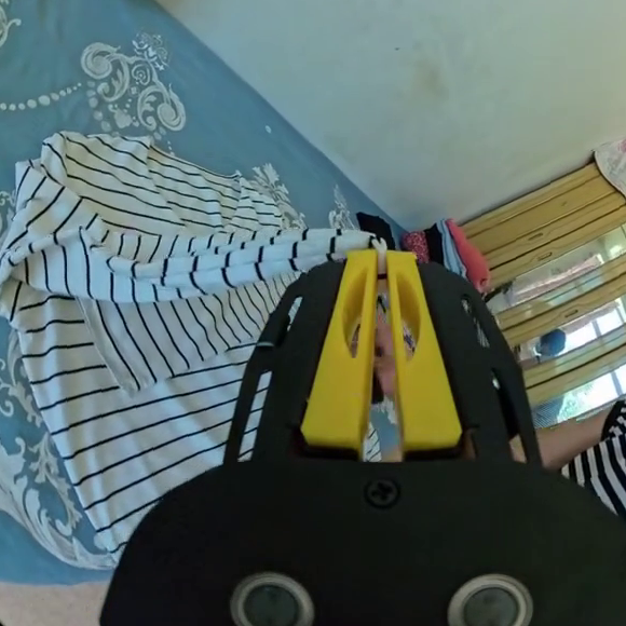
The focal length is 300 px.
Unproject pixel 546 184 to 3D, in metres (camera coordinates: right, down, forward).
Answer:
(1.601, -0.867, 1.551)

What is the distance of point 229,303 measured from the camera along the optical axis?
1.666 feet

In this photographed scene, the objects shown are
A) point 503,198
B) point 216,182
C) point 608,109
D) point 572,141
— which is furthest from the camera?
point 503,198

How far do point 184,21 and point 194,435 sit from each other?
0.957 m

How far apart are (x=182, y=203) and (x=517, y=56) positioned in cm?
126.5

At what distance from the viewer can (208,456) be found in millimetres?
374

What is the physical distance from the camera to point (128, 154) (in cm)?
40.1

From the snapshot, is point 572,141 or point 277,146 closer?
point 277,146

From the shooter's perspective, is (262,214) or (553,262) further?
(553,262)

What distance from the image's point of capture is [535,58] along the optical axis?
691mm

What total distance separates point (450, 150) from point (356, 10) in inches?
33.33

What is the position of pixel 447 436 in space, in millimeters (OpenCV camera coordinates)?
(29, 29, 62)

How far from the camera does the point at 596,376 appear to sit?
1.288m

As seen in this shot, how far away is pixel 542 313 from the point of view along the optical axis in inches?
60.03

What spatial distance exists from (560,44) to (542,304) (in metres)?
1.473

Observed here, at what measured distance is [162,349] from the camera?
0.381 meters

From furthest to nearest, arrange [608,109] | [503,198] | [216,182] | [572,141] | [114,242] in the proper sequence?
1. [503,198]
2. [572,141]
3. [608,109]
4. [216,182]
5. [114,242]

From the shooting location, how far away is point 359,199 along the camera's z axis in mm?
1327

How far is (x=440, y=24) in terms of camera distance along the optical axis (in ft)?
2.013

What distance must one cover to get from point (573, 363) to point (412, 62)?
184.7cm

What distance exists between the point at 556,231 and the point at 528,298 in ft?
1.599

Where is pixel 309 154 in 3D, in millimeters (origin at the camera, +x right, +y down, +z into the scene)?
(-32, -562, 1004)

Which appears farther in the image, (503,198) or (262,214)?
(503,198)
